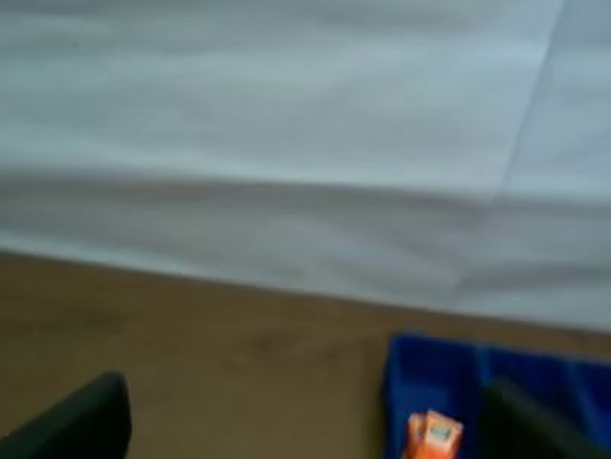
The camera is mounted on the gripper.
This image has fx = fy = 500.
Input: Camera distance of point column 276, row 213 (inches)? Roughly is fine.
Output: 25 inches
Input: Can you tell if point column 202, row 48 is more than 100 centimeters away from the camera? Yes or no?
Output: No
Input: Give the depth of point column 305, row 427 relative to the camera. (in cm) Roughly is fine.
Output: 55 centimeters
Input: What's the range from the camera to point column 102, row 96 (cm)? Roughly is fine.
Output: 57 centimeters
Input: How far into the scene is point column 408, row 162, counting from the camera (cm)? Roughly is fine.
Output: 58 centimeters
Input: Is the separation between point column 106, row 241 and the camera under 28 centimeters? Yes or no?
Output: No
